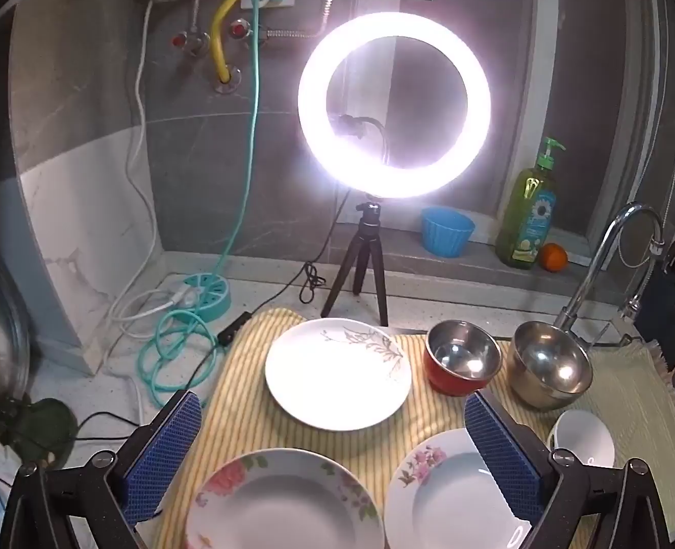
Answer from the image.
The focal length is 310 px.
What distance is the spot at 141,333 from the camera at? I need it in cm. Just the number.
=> 44.9
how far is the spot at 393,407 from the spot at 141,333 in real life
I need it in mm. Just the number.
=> 417
